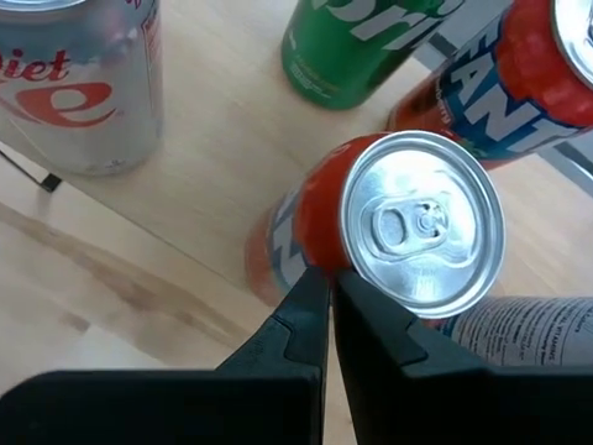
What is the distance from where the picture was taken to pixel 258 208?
22.7 cm

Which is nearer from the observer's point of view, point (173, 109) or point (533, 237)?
point (173, 109)

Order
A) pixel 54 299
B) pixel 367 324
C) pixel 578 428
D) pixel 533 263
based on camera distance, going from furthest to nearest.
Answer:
pixel 54 299
pixel 533 263
pixel 367 324
pixel 578 428

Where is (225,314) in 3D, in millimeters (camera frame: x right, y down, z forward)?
(-62, 80, 353)

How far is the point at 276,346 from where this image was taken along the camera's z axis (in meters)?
0.064

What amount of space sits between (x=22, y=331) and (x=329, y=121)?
279 millimetres

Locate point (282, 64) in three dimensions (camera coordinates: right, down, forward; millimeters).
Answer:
(-9, -97, 246)

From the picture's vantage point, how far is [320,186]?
0.117 meters

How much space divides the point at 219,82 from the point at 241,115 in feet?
0.076

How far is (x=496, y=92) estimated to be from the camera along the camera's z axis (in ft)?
0.551

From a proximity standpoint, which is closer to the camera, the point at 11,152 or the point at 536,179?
the point at 536,179

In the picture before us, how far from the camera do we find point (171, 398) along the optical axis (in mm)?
34

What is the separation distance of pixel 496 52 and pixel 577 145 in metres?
1.910

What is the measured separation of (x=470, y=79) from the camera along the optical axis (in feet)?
0.588

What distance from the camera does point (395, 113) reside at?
24.7 centimetres

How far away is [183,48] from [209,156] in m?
0.066

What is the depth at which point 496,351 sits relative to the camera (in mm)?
162
